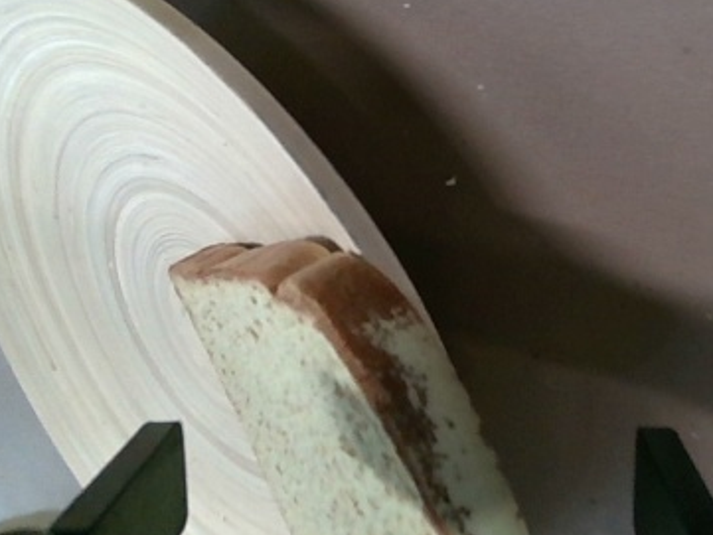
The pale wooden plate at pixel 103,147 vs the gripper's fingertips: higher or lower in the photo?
Higher
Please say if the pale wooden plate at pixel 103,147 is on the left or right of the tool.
Left
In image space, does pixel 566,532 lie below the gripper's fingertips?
Yes
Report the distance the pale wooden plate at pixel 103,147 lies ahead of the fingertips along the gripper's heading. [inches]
4.7 in
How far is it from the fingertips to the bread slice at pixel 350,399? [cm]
1.9 cm
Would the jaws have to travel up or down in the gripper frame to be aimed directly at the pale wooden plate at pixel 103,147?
Up
